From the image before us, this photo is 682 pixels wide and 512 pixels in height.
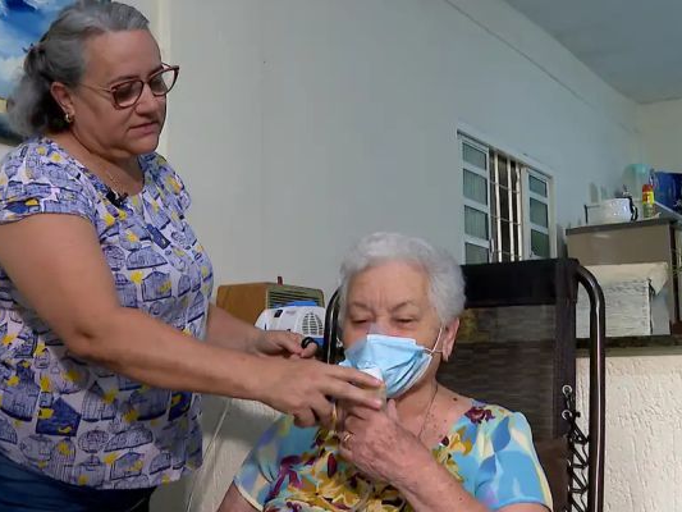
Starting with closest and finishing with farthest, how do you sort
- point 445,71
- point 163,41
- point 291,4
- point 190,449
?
point 190,449
point 163,41
point 291,4
point 445,71

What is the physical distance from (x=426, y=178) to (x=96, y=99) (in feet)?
7.98

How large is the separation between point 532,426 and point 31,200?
99cm

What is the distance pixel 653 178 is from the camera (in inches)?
238

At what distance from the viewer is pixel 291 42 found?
2.90 metres

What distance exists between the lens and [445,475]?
129 centimetres

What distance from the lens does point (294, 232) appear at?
112 inches

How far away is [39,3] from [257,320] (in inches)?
35.7

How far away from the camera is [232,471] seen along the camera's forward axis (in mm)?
2119

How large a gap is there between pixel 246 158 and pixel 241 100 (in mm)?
175

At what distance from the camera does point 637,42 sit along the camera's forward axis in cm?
522

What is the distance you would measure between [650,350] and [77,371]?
1.06 m

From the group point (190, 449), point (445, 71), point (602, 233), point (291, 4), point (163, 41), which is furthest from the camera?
point (602, 233)

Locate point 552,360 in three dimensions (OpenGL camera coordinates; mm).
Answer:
(400, -198, -1658)

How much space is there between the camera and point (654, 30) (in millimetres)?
5000

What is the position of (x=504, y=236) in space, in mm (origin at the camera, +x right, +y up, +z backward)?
(840, 102, -4482)

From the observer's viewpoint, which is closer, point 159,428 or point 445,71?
point 159,428

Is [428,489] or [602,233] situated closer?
[428,489]

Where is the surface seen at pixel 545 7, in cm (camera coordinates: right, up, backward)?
(108, 132, -463)

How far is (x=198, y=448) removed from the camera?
1.58m

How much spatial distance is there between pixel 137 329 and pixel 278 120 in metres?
1.76

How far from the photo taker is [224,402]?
213cm

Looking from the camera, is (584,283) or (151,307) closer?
(151,307)
